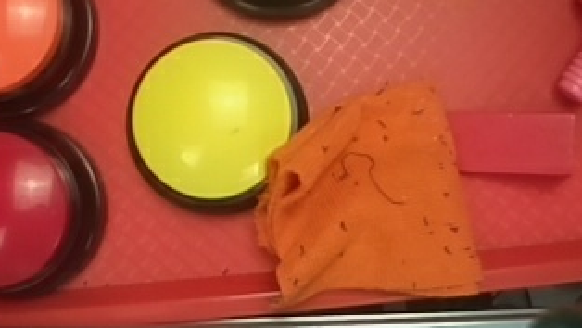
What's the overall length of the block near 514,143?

0.054 m

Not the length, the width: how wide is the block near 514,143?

0.029 m

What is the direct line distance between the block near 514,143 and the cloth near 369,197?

0.078 m

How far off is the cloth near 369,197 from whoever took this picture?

0.269 m

